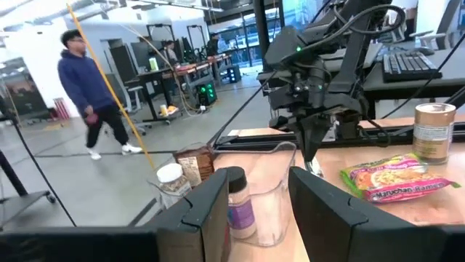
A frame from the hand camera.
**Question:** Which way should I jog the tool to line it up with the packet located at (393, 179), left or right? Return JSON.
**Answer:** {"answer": "right"}

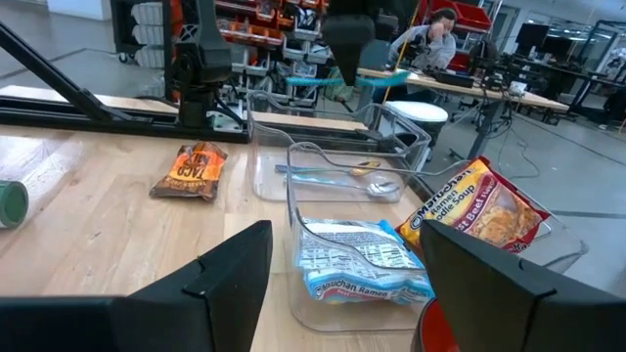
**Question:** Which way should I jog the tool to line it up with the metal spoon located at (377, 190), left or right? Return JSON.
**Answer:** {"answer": "right"}

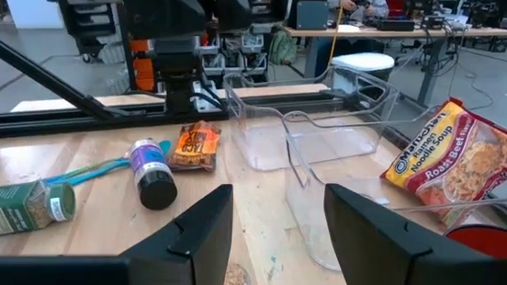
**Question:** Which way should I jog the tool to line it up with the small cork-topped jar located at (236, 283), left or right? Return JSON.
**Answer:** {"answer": "left"}

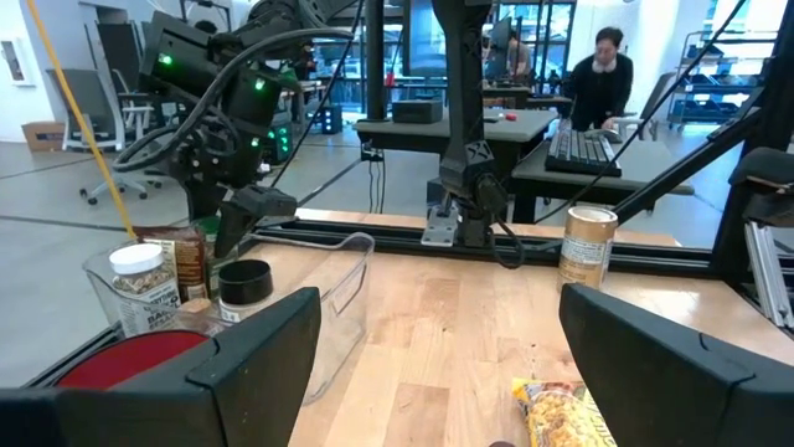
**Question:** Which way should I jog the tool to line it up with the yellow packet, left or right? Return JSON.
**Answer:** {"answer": "right"}

